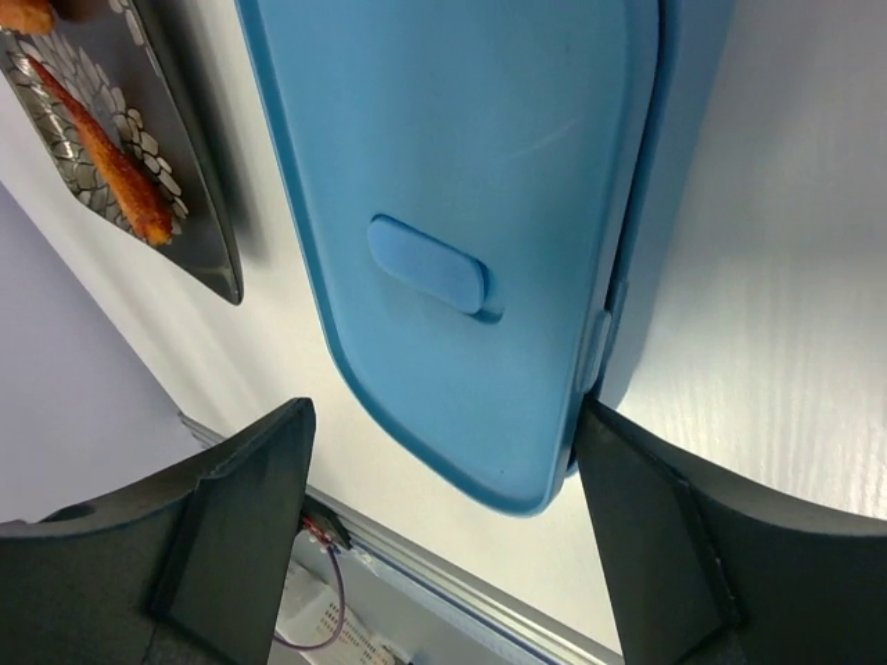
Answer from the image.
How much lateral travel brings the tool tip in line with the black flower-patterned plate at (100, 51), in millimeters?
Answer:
Left 174 mm
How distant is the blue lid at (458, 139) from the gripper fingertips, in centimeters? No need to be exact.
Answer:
Roughly 7 cm
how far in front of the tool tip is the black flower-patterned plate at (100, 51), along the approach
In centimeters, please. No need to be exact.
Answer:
Roughly 21 cm
